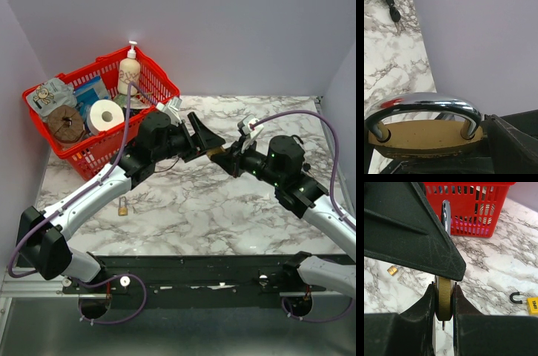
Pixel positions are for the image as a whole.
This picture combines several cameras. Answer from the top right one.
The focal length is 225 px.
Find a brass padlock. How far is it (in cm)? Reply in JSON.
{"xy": [422, 142], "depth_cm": 13.5}
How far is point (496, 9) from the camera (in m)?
0.615
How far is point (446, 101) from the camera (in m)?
0.103
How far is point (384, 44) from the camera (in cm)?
54.3
